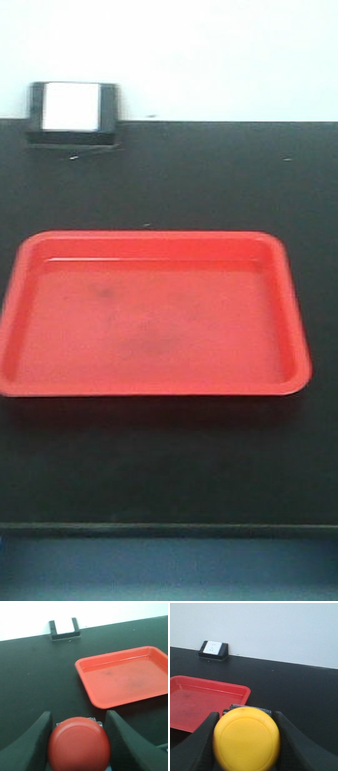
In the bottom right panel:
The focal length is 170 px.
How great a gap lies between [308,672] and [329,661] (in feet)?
0.464

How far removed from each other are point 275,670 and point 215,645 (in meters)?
0.366

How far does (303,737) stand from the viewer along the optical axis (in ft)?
0.288

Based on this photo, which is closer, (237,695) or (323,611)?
(237,695)

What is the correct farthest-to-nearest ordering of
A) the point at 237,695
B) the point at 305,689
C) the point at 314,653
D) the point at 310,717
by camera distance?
the point at 314,653 > the point at 305,689 > the point at 237,695 > the point at 310,717

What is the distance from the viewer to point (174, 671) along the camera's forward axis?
80.0 cm

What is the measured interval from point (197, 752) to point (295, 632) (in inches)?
35.11

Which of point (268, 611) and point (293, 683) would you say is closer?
point (293, 683)

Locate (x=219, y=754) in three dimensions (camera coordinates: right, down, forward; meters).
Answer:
(-0.019, 0.037, 0.097)

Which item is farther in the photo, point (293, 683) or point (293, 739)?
point (293, 683)

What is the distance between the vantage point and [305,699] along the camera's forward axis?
26.53 inches

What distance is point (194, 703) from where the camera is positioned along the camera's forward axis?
0.598 metres

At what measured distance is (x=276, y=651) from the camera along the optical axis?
952 millimetres

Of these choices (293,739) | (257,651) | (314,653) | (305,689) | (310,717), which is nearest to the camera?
(293,739)

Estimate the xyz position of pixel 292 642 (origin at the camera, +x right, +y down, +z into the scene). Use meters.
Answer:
(0.198, -0.234, 0.907)

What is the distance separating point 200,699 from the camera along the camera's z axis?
0.620 m

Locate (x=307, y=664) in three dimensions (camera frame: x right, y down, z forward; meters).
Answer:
(0.286, -0.122, 0.950)

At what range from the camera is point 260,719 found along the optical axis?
10.1cm

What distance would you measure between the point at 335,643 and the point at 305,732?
0.546 meters

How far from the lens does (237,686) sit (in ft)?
2.157

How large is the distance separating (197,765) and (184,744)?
14mm

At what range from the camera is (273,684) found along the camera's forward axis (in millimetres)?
750

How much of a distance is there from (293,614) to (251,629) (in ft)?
0.724
